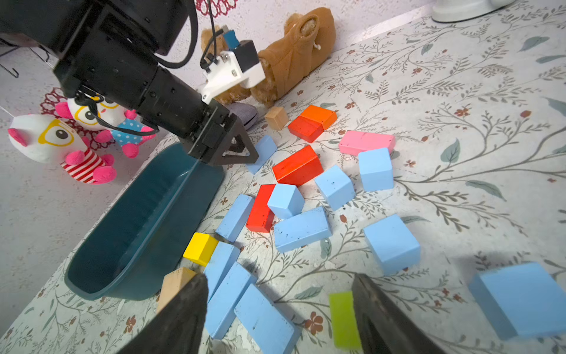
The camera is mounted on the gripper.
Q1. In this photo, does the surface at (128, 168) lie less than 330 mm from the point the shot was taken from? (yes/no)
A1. No.

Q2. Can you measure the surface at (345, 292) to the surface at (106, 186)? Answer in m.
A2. About 0.720 m.

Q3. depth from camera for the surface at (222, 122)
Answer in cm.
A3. About 24.7 cm.

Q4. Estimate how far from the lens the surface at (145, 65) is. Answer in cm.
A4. About 18.7 cm.

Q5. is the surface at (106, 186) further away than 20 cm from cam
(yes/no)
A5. Yes.

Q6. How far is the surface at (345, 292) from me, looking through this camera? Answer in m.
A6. About 0.146 m.

